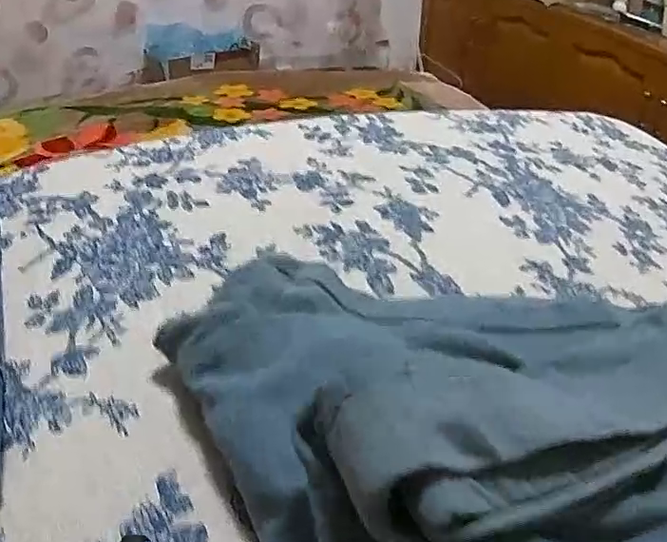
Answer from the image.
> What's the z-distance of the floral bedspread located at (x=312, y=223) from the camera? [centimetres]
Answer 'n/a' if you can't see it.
27.0
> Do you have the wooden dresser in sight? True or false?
true
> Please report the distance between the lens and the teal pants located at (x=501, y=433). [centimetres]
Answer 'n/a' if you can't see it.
11.9
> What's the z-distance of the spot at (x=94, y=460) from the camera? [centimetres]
15.4
